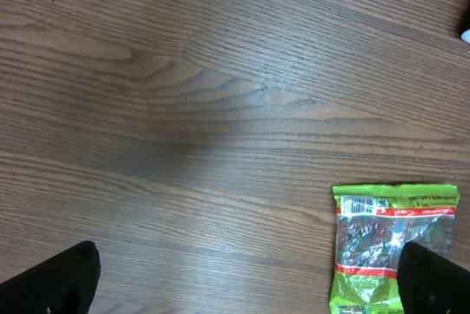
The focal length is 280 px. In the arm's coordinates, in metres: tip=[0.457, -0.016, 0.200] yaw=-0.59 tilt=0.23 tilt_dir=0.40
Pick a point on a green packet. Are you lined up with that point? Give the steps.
Green packet: at (391, 215)
Where the gripper would land: (217, 138)
Offset right in the image ≈ 0.198 m
Offset up in the image ≈ -0.089 m
Image right, in the arm's axes = (cos(yaw), sin(yaw)) = (cos(-0.59), sin(-0.59)) = (0.831, -0.556)
Image up, in the arm's axes = (-sin(yaw), cos(yaw)) = (0.556, 0.831)
Move = offset right × image right + offset up × image up = 0.198 × (0.831, -0.556) + (-0.089) × (0.556, 0.831) = (0.115, -0.184) m
New position = tip + move = (0.457, -0.016) + (0.115, -0.184) = (0.572, -0.200) m
Distance to move = √(0.115² + (-0.184)²) = 0.217 m
Lined up (within 0.02 m)? 0.217 ≥ 0.02, so no
